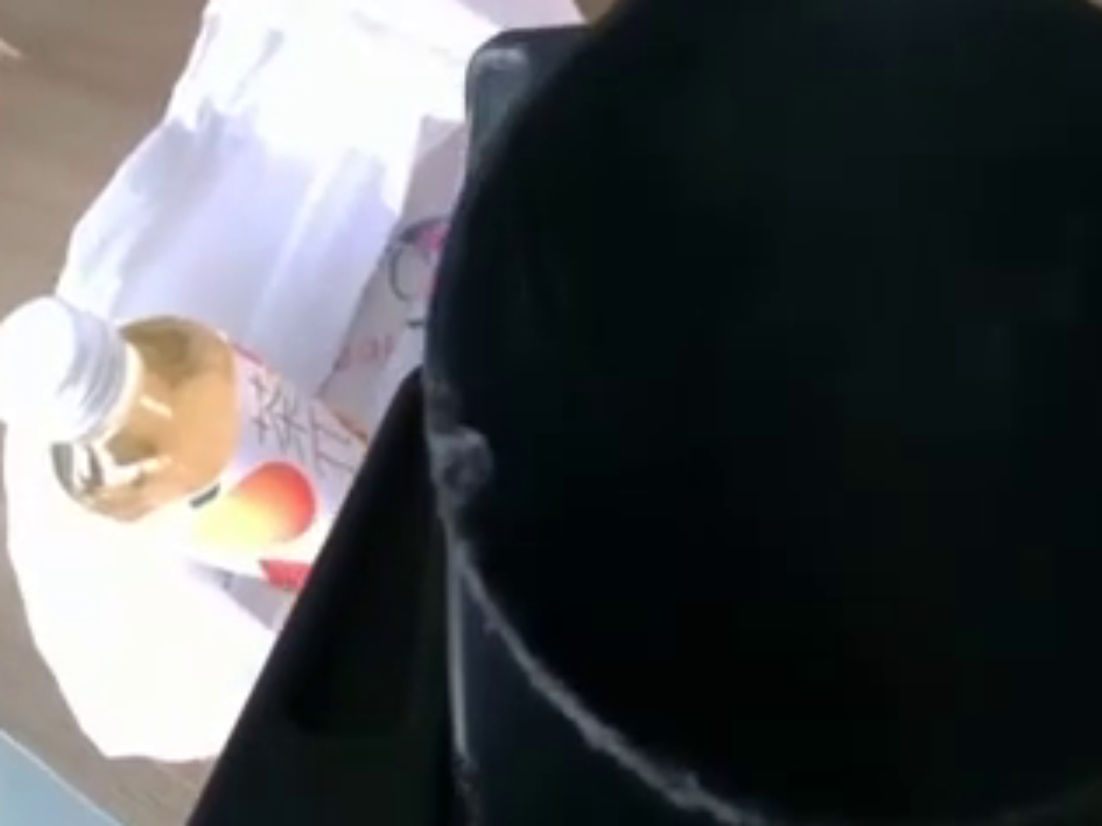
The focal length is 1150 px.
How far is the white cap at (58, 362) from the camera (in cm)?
32.7
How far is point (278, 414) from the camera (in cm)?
38.0
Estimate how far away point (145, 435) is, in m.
0.35
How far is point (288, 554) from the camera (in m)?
0.40
